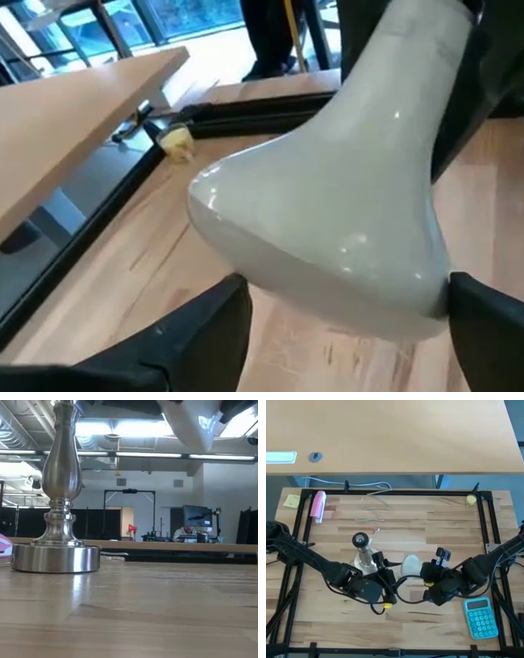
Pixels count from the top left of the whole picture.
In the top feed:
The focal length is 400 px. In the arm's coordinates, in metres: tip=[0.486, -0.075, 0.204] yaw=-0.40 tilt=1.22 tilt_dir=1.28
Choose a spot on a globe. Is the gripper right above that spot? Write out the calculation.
Globe: pixel (324, 236)
Where the gripper would land: (339, 296)
Error right in the picture ≈ 0.002 m
Error up in the picture ≈ -0.001 m
Picture right, in the arm's axes = (cos(yaw), sin(yaw)) = (cos(-0.40), sin(-0.40)) = (0.921, -0.389)
Picture up, in the arm's axes = (-sin(yaw), cos(yaw)) = (0.389, 0.921)
Move = error right × picture right + error up × picture up = 0.002 × (0.921, -0.389) + (-0.001) × (0.389, 0.921) = (0.001, -0.002) m
Target = tip + move = (0.486, -0.075) + (0.001, -0.002) = (0.487, -0.077) m
Distance to move = √(0.001² + (-0.002)²) = 0.002 m
Lined up (within 0.02 m)? 0.002 < 0.02, so yes
